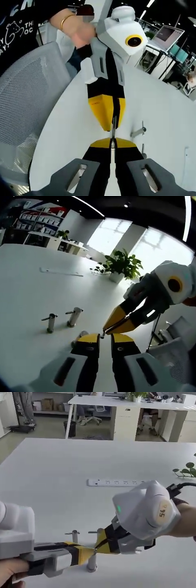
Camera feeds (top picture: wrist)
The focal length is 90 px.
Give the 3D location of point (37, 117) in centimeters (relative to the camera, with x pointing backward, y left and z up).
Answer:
(-21.7, 19.2, -5.9)

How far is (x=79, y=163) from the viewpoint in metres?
0.05

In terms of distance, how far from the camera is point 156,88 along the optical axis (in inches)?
15.29

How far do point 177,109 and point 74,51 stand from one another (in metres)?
0.92

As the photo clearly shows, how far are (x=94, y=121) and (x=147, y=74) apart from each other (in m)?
0.42

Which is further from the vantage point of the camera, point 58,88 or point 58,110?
point 58,88

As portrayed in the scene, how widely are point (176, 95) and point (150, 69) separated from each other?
0.41 metres

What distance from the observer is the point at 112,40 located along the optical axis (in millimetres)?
105

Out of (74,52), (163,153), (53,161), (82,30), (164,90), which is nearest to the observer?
(82,30)

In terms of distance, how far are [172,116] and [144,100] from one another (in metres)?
0.18

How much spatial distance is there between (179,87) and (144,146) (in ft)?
7.90

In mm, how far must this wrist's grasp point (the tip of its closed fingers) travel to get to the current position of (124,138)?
117

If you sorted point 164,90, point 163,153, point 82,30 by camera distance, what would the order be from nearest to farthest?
point 82,30, point 163,153, point 164,90

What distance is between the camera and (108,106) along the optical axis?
100mm

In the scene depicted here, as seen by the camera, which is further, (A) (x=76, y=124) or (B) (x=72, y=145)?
(A) (x=76, y=124)

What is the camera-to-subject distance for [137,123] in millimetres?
250

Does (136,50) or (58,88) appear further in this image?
(58,88)

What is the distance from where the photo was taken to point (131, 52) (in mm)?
130

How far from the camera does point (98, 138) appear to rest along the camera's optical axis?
208mm

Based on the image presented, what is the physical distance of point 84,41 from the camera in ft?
0.42

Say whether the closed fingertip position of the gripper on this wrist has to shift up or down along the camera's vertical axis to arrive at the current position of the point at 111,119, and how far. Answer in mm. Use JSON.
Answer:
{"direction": "up", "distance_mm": 39}

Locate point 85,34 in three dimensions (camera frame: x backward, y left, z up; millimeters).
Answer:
(-120, 26, 110)

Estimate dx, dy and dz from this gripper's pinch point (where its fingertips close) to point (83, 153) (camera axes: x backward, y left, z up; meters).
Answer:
(-0.057, 0.060, -0.070)

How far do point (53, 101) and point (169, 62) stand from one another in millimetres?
2135

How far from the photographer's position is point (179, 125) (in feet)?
0.86

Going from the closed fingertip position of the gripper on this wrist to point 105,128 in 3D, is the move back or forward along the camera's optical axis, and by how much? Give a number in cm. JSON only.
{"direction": "back", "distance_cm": 2.0}

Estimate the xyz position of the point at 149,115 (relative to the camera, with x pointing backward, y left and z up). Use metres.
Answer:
(-0.276, -0.188, -0.065)
